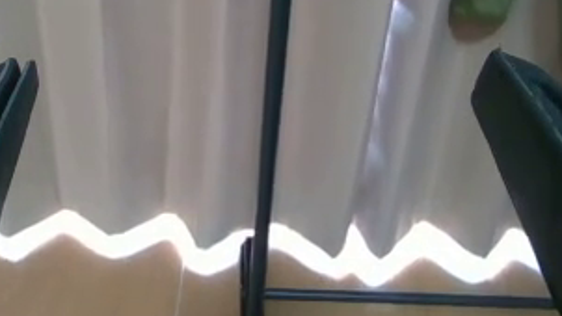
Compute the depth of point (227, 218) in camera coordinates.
~107 cm

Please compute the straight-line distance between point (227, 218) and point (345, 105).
~30 cm

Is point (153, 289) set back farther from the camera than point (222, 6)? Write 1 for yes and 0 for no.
1

